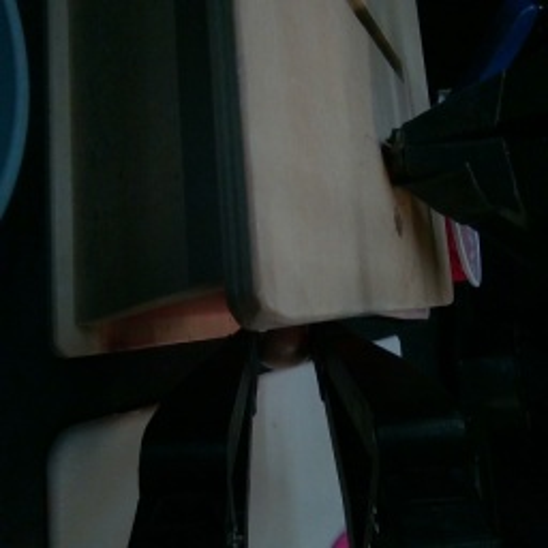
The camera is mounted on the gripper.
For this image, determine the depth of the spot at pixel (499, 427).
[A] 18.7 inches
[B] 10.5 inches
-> A
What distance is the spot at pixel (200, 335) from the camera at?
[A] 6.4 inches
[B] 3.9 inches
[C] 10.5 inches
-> A
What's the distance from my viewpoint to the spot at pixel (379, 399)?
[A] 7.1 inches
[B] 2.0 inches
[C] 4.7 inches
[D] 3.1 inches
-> D
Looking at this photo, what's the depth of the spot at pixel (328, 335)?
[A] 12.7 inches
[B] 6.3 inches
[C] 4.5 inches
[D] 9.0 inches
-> C
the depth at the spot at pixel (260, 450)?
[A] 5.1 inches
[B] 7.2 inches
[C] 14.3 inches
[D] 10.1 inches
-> B
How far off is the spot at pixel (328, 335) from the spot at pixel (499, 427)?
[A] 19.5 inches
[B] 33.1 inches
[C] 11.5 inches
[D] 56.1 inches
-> A
